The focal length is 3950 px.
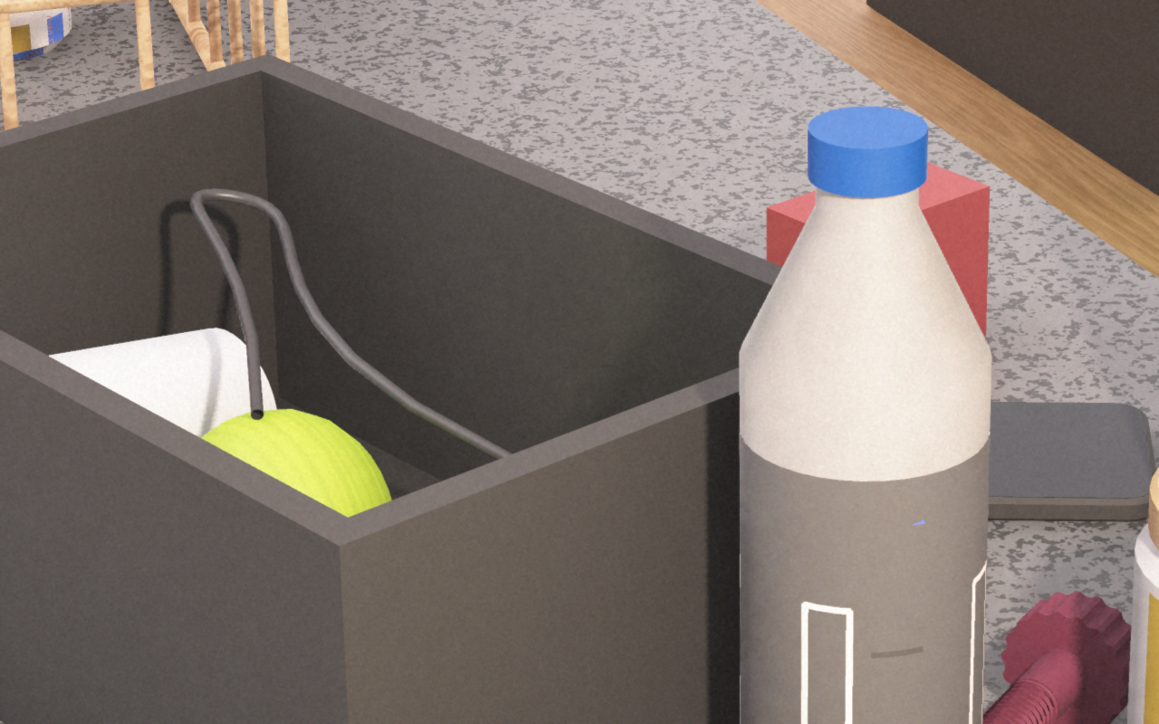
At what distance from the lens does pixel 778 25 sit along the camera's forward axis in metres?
1.673

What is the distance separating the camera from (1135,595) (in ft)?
3.393

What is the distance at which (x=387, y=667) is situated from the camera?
3.268ft

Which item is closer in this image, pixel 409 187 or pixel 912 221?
pixel 912 221

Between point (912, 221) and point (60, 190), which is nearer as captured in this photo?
point (912, 221)

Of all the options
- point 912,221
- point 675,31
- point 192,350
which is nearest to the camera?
point 912,221

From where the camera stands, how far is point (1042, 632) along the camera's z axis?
3.650 ft

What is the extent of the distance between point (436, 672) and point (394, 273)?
274 mm

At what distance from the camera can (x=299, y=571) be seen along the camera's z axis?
99.0 centimetres

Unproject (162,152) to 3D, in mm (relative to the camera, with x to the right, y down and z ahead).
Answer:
(-134, -67, 1268)

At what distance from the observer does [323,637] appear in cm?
99.0

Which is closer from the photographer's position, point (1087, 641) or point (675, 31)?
point (1087, 641)

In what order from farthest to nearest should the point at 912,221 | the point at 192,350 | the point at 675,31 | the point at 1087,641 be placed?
the point at 675,31
the point at 192,350
the point at 1087,641
the point at 912,221

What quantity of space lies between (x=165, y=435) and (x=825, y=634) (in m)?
0.180

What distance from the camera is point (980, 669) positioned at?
1.040 m

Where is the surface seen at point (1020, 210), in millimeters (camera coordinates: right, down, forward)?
(165, -57, 1480)

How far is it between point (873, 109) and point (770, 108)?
0.584m

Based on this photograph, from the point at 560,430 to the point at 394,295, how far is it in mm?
83

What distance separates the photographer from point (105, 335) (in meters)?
1.276

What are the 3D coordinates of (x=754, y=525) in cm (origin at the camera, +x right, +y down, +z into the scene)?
(4.5, 4.2, 101.9)

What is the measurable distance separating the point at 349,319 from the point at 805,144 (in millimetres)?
315

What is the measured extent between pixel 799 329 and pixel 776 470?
0.038m

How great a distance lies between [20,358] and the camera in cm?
107.9
